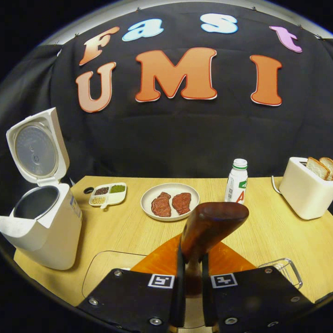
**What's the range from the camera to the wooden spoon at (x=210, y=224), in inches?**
2.6in

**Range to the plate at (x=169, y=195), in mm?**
546mm

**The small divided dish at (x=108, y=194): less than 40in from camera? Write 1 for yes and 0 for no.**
1

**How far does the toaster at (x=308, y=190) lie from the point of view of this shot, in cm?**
27.2cm

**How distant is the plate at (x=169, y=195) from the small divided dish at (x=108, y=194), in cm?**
27.3cm

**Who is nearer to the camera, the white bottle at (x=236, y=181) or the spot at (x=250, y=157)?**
the white bottle at (x=236, y=181)

